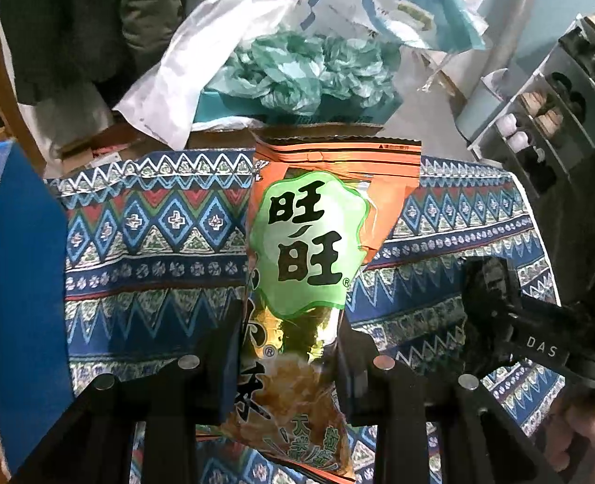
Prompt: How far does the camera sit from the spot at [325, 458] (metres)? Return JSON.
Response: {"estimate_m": 0.08}

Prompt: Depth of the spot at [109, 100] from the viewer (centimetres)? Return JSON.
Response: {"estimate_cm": 52}

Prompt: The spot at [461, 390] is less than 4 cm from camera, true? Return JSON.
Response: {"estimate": false}

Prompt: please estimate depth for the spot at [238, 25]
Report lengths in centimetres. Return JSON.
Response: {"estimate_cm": 30}

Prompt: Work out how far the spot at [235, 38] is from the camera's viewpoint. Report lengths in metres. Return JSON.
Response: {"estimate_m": 0.31}

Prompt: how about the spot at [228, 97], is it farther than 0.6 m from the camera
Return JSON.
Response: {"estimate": false}

